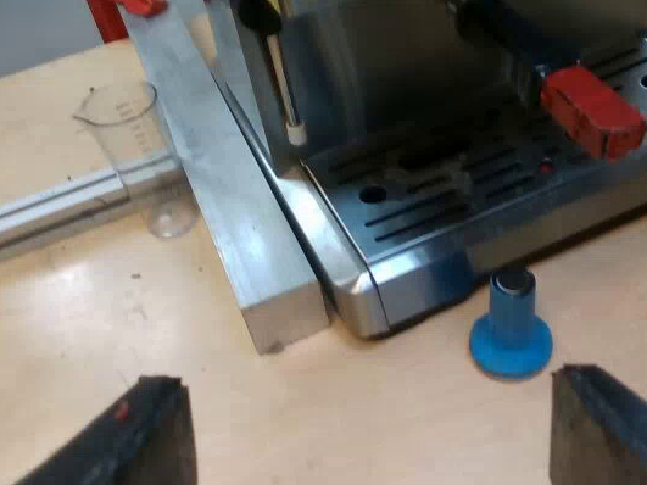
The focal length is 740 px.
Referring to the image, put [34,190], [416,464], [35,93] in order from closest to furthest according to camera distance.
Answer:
1. [416,464]
2. [34,190]
3. [35,93]

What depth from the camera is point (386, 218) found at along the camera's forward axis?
47.6cm

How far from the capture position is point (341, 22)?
468mm

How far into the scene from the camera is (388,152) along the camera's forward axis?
0.520m

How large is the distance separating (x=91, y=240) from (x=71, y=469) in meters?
0.529

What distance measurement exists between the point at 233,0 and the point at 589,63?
0.274 m

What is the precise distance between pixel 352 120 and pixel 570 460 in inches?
16.89

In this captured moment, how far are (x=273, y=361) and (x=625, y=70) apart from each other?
0.333 meters

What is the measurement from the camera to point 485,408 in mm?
434

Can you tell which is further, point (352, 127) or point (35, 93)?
point (35, 93)

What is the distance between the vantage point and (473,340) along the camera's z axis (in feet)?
1.488

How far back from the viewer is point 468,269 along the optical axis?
1.526 ft

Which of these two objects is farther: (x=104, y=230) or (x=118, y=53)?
(x=118, y=53)

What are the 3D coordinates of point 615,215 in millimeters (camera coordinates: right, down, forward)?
(196, -18, 491)

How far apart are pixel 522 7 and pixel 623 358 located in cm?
24.9

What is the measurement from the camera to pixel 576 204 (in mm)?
468

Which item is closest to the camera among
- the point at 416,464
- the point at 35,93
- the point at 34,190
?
the point at 416,464

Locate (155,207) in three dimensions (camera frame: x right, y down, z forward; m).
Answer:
(-0.125, -0.026, 0.560)

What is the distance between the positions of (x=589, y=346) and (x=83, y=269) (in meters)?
0.368

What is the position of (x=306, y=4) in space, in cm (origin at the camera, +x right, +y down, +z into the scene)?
(-0.7, -10.5, 33.0)

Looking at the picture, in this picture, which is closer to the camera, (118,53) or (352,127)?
(352,127)

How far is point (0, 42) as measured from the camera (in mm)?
1063

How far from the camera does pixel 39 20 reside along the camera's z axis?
106.4cm
